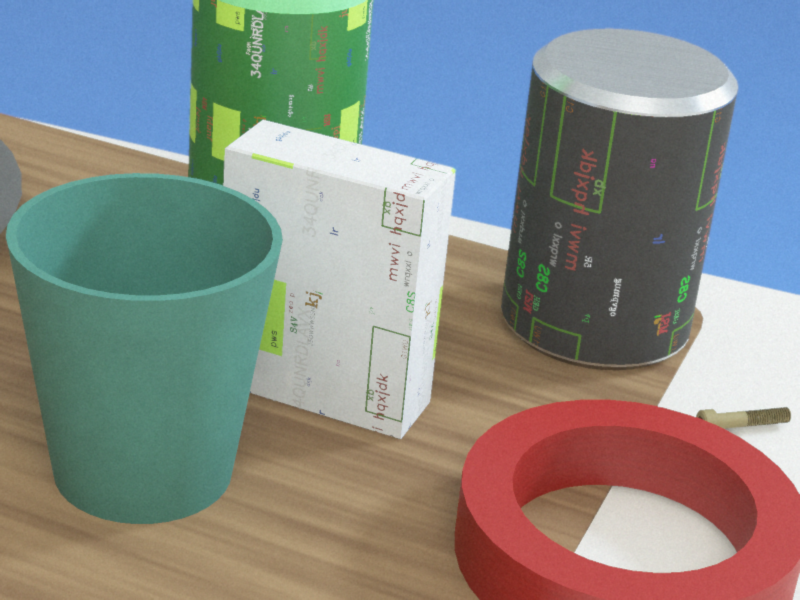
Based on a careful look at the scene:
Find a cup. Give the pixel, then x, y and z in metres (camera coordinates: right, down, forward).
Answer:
(143, 358), at (-0.074, 0.017, 0.491)

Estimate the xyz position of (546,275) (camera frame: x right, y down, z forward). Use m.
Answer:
(0.054, -0.009, 0.622)

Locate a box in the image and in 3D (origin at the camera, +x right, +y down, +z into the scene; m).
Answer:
(348, 273), at (-0.017, -0.009, 0.562)

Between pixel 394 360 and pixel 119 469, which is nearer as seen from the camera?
pixel 119 469

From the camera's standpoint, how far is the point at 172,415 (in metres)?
0.51

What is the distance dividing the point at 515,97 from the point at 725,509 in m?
1.94

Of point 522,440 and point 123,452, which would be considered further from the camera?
point 522,440

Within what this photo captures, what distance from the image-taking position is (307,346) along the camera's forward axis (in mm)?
582

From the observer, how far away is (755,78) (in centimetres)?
260.3

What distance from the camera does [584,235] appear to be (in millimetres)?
607

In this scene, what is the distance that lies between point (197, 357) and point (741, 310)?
0.906 ft

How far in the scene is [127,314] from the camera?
481 mm

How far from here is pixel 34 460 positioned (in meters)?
0.56

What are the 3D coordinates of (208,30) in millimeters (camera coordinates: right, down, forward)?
(-67, -95, 597)

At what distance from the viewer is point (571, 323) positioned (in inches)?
24.58

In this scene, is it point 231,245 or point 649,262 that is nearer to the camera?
point 231,245

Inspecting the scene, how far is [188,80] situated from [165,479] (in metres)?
1.94

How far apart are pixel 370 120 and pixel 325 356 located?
1.78 metres

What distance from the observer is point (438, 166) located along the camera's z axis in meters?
0.56
